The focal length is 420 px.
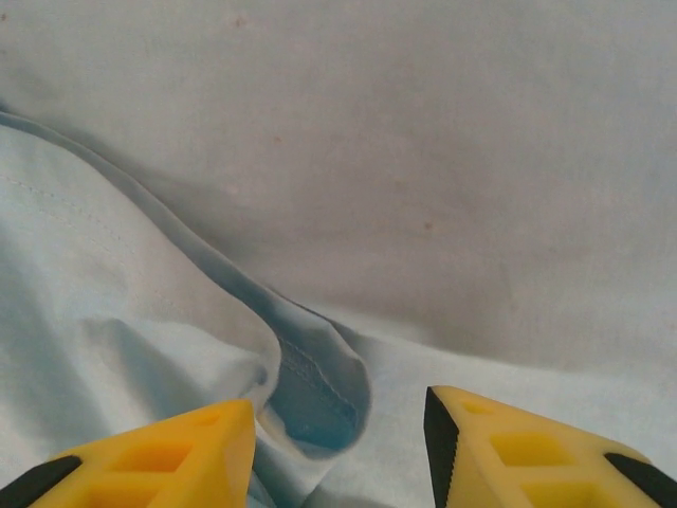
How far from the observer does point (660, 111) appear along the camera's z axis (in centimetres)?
9.4

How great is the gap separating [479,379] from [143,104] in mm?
120

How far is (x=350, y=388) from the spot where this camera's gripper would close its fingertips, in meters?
0.026

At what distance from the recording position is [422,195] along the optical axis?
0.350 ft

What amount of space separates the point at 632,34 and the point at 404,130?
0.175 feet

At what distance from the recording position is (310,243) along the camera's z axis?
11.4 cm

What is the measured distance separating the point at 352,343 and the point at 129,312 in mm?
66

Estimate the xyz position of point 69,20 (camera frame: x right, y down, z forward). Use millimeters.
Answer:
(-72, -64, 112)

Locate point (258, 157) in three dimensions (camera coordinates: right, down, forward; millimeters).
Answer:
(-20, -26, 112)

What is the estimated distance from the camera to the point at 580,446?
2.57 inches

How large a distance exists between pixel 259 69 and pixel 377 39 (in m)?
0.031

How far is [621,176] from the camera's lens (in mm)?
98

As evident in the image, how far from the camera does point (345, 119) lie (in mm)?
106

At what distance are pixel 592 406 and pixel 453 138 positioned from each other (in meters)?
0.081

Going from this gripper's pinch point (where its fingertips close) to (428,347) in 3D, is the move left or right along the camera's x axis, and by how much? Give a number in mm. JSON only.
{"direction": "right", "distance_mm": 25}

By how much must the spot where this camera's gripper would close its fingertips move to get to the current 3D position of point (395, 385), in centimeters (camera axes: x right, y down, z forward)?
(1.6, 0.3, 2.5)

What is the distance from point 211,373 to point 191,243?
0.125 feet

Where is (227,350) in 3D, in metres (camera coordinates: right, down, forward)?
(-0.030, 0.028, 0.120)

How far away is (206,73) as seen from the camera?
0.358 feet

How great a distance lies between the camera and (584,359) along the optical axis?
108mm

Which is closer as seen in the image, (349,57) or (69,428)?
(349,57)

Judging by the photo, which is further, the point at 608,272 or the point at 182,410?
the point at 182,410

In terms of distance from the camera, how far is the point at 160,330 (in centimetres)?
12.2

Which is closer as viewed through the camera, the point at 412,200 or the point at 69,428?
the point at 412,200

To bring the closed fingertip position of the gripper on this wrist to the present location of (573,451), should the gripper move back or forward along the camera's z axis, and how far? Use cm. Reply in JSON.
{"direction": "back", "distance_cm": 3.0}
